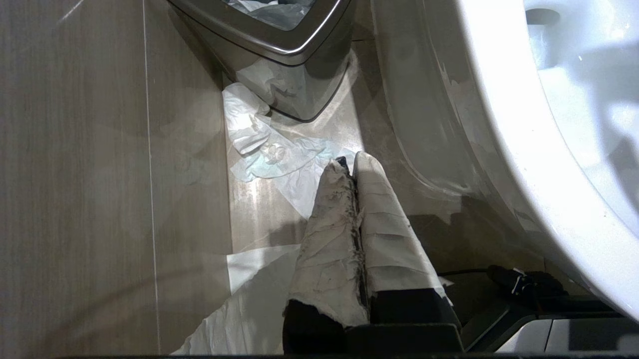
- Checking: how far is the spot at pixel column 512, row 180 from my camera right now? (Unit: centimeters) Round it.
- 25 centimeters or so.
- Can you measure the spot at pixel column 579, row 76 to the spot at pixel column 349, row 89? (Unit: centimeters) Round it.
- That's roughly 38 centimeters.
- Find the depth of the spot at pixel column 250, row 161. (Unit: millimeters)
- 646 millimeters, roughly.
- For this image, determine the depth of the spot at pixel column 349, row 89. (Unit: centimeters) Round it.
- 66 centimeters from the camera.
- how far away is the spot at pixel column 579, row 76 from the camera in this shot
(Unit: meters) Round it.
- The spot at pixel column 579, row 76 sits about 0.41 meters away.
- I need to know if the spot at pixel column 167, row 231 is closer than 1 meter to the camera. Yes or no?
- yes
